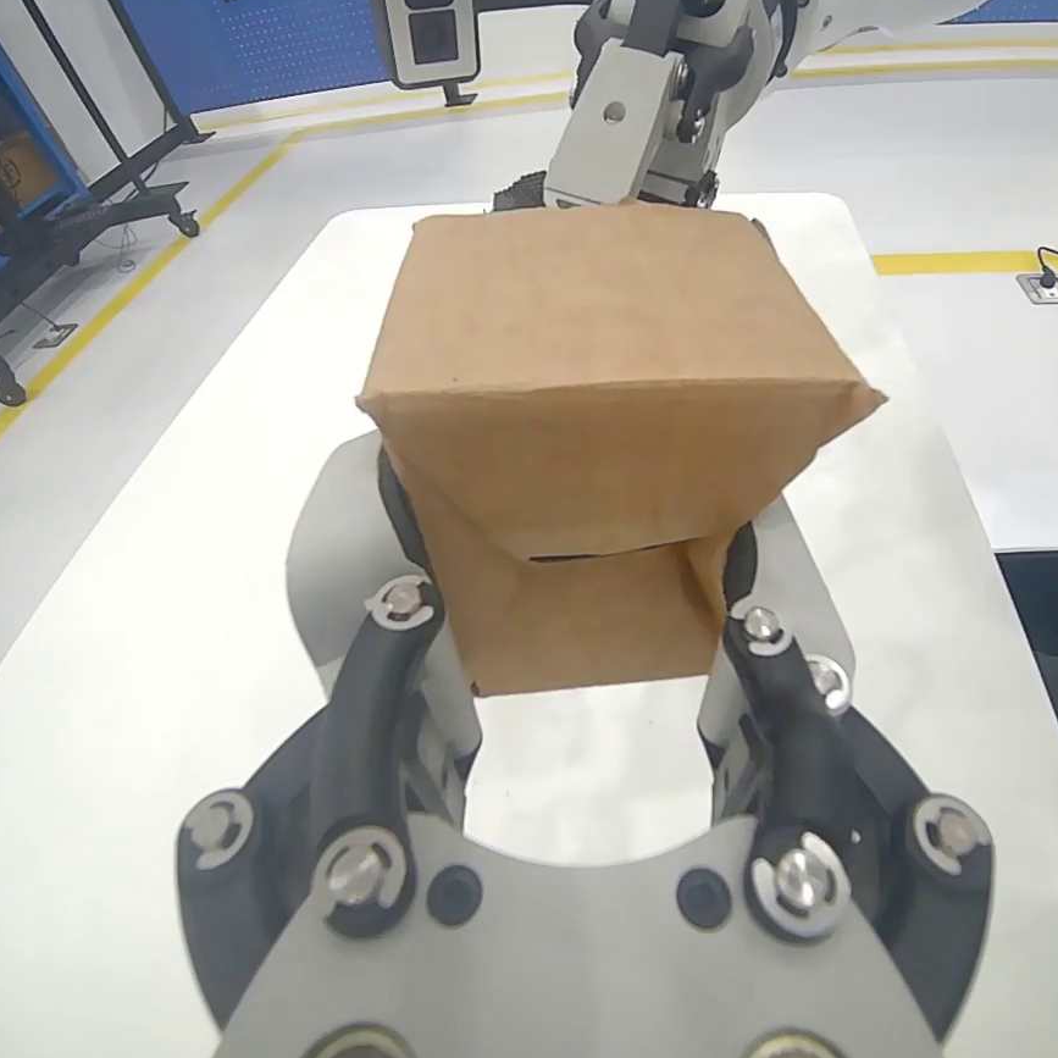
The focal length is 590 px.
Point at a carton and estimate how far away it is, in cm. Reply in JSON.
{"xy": [596, 381], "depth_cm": 8.5}
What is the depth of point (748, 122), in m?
2.283
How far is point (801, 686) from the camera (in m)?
0.080
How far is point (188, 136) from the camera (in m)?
3.071
